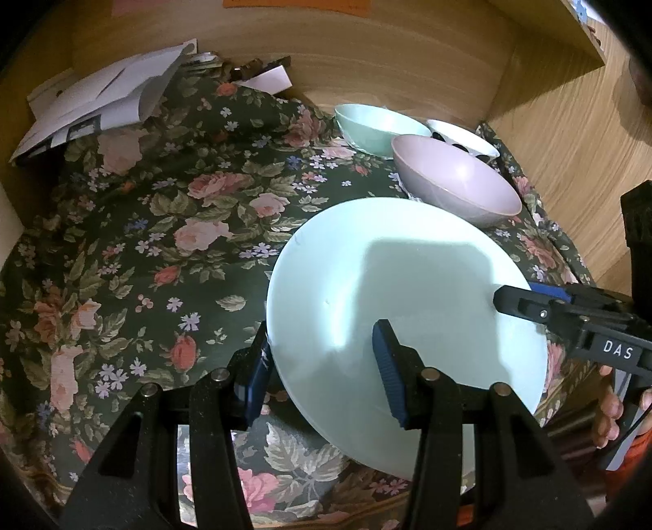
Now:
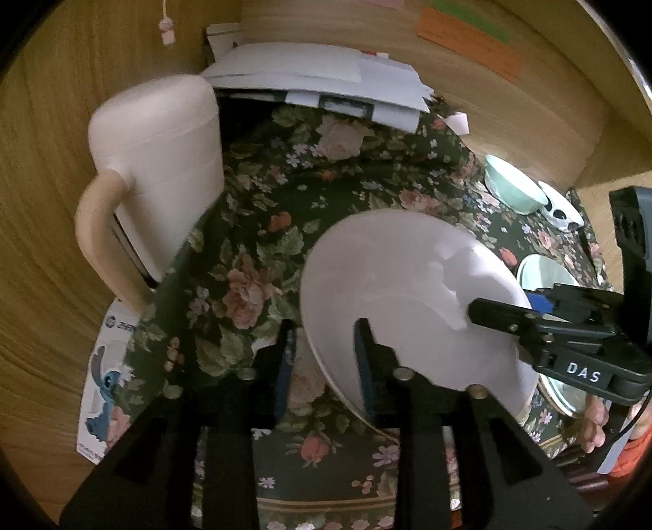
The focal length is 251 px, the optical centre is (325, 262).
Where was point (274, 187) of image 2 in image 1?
[86, 216]
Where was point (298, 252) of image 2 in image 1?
[77, 276]
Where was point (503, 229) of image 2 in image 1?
[346, 183]
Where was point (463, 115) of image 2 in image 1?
[279, 68]
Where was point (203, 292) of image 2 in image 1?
[15, 323]
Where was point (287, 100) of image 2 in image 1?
[52, 144]
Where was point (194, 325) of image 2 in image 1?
[15, 349]
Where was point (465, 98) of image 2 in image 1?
[300, 51]
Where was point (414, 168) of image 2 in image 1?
[227, 147]
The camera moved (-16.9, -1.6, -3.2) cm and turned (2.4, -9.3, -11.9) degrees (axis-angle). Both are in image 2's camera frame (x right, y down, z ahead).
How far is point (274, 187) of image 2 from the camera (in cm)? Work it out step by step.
In image 1: (86, 216)
Lens distortion: too large to triangulate
Estimated depth ≈ 25.3 cm
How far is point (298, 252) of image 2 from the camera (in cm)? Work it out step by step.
In image 1: (77, 276)
Lens distortion: too large to triangulate
Estimated depth ≈ 20.0 cm
